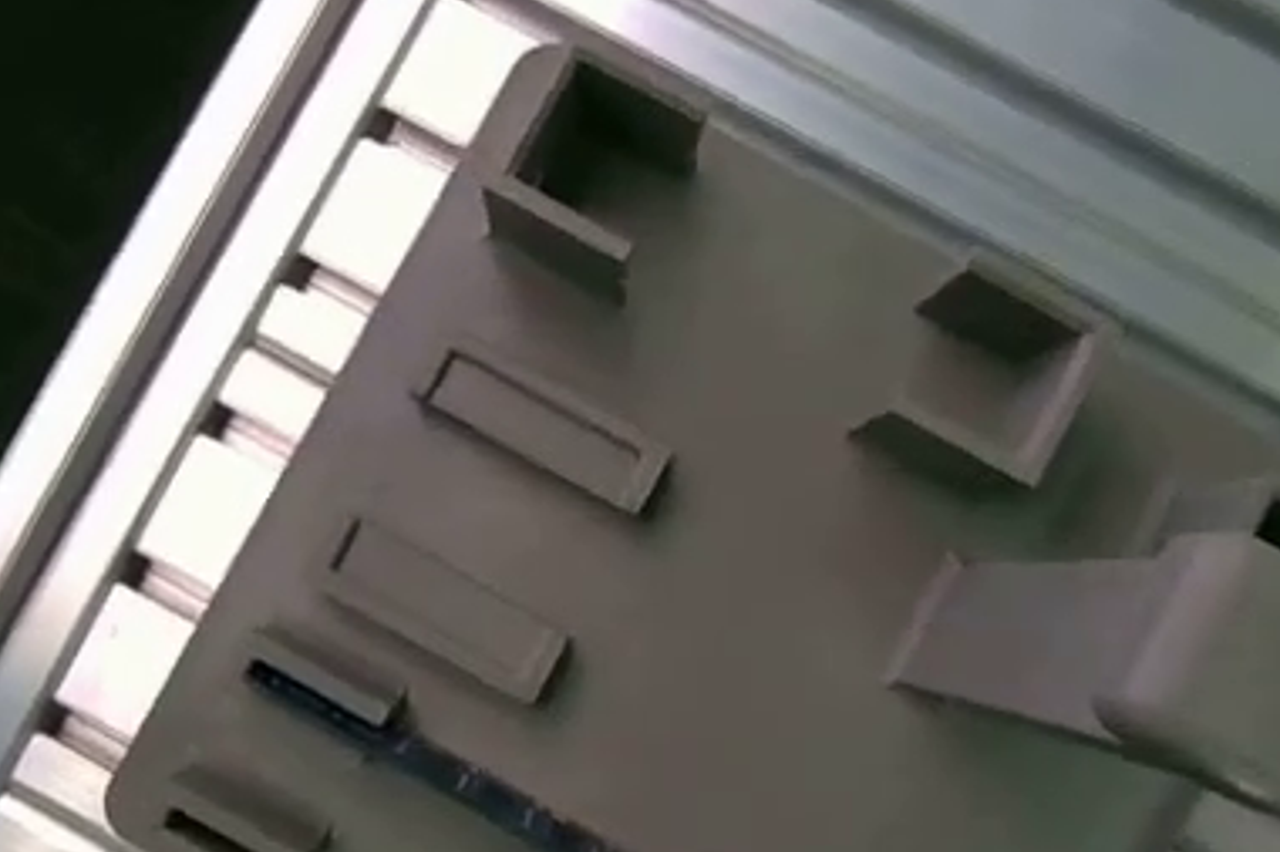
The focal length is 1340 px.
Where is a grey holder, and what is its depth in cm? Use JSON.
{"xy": [1214, 658], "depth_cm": 16.4}
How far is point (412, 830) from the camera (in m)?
0.303
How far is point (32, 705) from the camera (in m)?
0.312
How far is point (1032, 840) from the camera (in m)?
0.302
